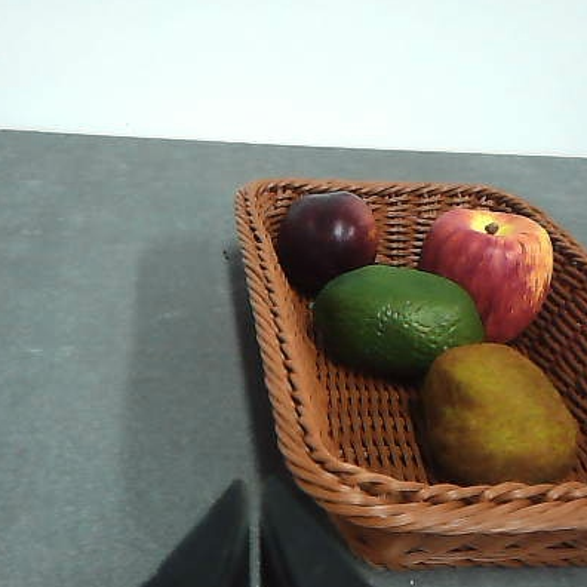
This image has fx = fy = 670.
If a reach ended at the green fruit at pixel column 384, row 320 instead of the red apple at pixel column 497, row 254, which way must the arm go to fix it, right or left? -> right
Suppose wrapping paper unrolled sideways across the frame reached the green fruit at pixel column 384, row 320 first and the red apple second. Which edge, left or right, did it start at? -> left
